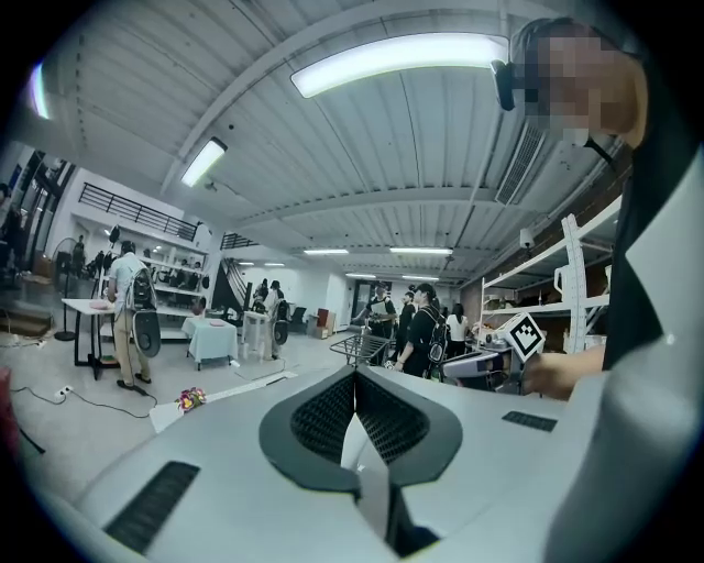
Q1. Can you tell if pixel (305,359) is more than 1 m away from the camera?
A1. yes

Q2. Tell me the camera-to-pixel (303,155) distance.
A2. 1.7 m

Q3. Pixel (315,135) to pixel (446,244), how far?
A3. 3.4 m

